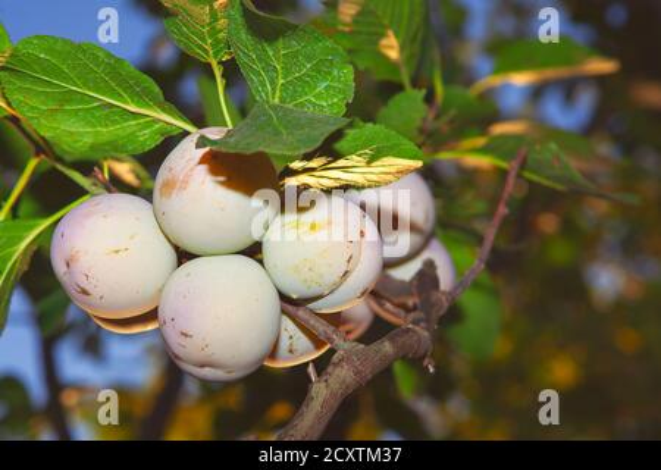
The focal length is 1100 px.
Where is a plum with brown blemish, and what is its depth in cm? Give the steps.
Pixel: (212, 197)
Edges: (159, 172), (268, 221)
Span in pixels = √((268 - 159)² + (221 - 172)²) = 120 px
True span ≈ 3.8 cm
Distance = focal length · true span / span in pixels = 1100 · 3.8 / 120 = 34.8 cm
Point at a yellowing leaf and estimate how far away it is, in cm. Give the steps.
Pixel: (347, 172)
Edges: (281, 175), (420, 165)
Span in pixels = √((420 - 281)² + (175 - 165)²) = 139 px
True span ≈ 4.5 cm
Distance = focal length · true span / span in pixels = 1100 · 4.5 / 139 = 35.6 cm
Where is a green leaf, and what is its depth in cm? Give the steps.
Pixel: (536, 162)
Edges: (441, 152), (605, 196)
Span in pixels = √((605 - 441)² + (196 - 152)²) = 170 px
True span ≈ 7.1 cm
Distance = focal length · true span / span in pixels = 1100 · 7.1 / 170 = 45.9 cm
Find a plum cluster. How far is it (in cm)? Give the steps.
Pixel: (225, 266)
Edges: (55, 266), (445, 251)
Span in pixels = √((445 - 55)² + (266 - 251)²) = 390 px
True span ≈ 12.7 cm
Distance = focal length · true span / span in pixels = 1100 · 12.7 / 390 = 35.8 cm
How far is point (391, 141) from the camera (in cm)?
35.2
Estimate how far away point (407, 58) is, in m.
0.498
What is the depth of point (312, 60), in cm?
35.8
